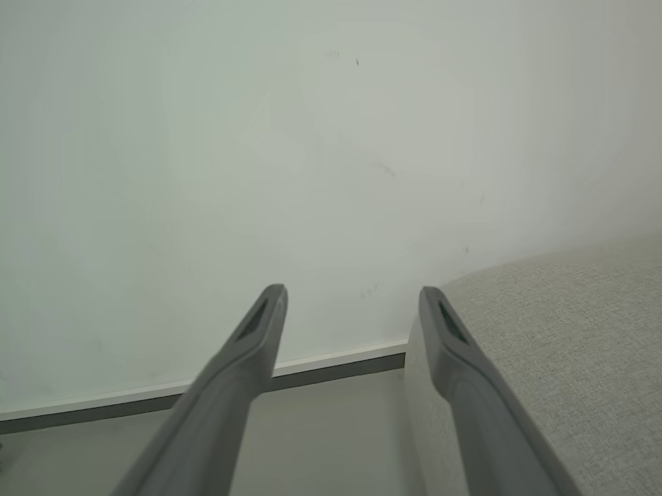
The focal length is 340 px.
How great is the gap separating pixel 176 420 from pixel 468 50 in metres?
0.589

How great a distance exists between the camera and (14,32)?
1.636ft

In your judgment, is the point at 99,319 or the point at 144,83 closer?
the point at 144,83

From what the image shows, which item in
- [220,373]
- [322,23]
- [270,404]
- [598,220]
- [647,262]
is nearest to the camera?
[220,373]

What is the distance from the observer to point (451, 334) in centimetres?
8.5

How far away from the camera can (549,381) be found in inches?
8.62

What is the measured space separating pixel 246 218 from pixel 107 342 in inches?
15.86

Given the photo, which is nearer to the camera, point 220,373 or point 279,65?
point 220,373

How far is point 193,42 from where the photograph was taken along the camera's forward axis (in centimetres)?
50.4

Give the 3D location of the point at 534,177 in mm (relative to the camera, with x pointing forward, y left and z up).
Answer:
(562, -351, 123)

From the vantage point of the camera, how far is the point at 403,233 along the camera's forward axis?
1.980 feet

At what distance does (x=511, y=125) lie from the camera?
21.01 inches

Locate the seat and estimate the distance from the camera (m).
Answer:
(640, 344), 0.211 m

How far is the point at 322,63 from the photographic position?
20.08 inches

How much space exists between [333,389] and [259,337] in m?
0.687

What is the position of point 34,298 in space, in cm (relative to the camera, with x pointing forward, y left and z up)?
(65.8, 56.6, -9.7)

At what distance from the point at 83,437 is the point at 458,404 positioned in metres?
0.956

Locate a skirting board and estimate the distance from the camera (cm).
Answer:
(330, 362), 69.7 cm

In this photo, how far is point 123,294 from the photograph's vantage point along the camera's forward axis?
65.3 cm
